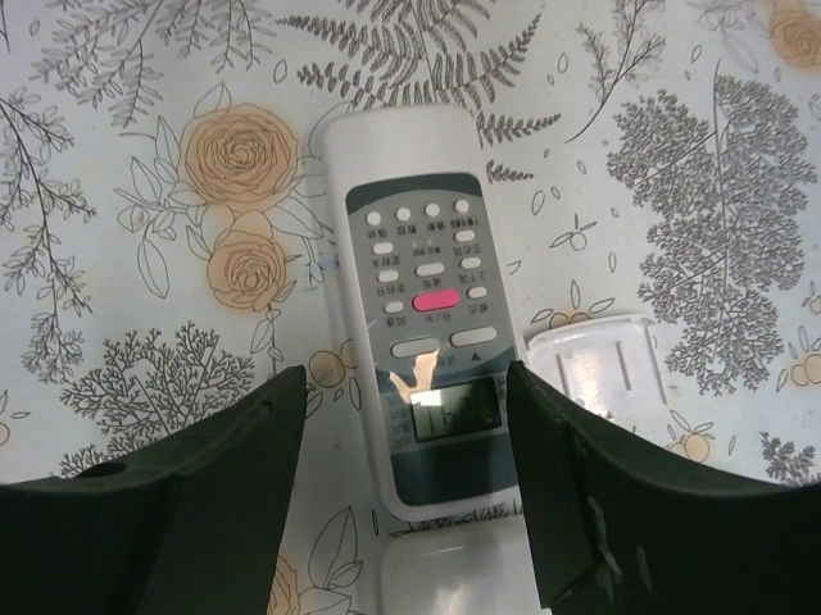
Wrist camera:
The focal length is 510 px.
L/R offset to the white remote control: right 1.0cm
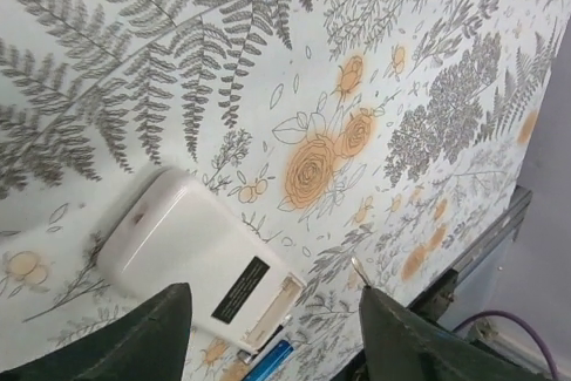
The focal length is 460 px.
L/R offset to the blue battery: left 0.6cm
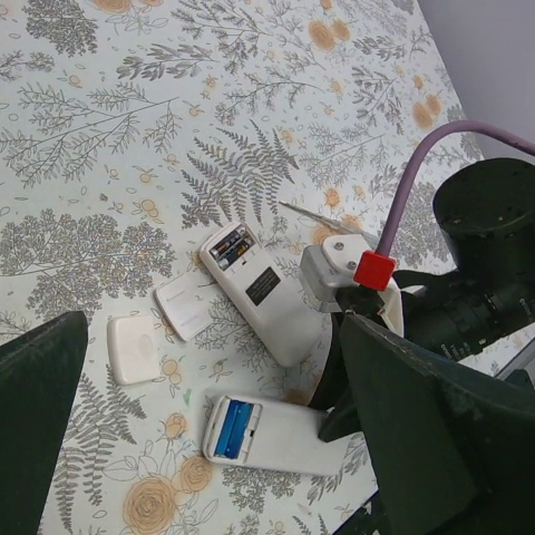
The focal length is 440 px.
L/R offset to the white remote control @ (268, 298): right 4.3cm
